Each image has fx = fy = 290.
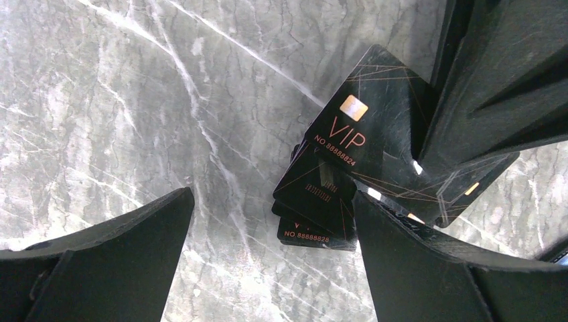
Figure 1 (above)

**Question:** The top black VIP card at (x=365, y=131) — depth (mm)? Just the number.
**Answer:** 140

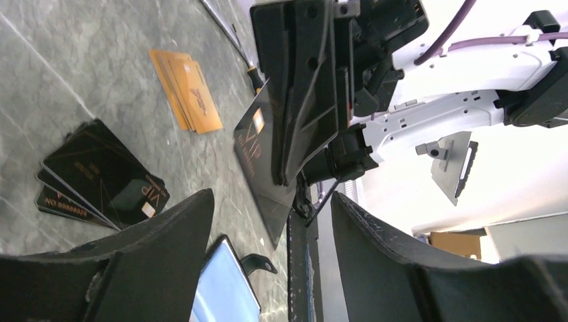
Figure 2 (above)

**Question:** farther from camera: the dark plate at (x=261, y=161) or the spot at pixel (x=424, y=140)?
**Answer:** spot at pixel (x=424, y=140)

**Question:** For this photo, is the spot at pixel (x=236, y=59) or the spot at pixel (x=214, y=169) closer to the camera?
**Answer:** spot at pixel (x=214, y=169)

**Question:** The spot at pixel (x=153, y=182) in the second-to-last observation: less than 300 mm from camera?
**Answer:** yes

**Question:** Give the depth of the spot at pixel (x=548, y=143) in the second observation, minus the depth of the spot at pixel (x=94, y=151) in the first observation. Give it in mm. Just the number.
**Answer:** 1293

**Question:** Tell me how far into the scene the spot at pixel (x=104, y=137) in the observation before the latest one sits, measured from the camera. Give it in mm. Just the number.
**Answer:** 147

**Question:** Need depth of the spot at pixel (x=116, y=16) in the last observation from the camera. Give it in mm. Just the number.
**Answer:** 259

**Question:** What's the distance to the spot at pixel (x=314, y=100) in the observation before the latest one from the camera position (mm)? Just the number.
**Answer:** 148

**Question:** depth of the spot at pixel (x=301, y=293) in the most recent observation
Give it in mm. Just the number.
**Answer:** 445

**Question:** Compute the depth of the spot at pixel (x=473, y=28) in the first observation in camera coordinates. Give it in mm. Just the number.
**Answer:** 93

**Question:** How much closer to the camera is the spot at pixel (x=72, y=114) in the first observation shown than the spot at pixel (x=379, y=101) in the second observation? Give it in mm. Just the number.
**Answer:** 188

